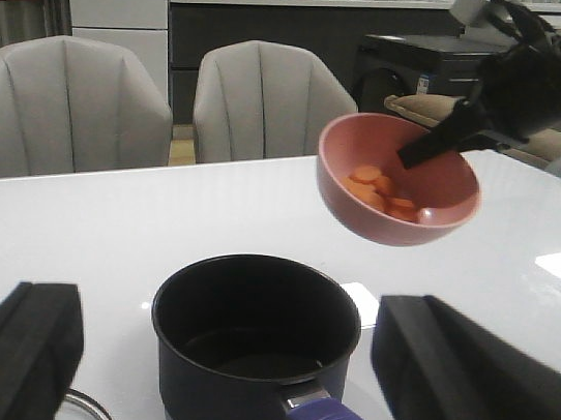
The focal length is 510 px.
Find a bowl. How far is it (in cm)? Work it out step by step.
Pixel: (442, 187)
Opposite edges: (317, 173), (478, 187)
Apparent span = √((478 - 317)² + (187 - 173)²) = 162 px
Real span ≈ 13.2 cm
Depth = focal length · real span / apparent span = 510 · 13.2 / 162 = 41.6 cm
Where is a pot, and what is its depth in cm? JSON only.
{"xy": [258, 332], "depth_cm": 50.6}
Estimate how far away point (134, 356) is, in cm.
48.1
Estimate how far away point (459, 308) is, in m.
0.57
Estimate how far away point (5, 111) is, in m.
1.18
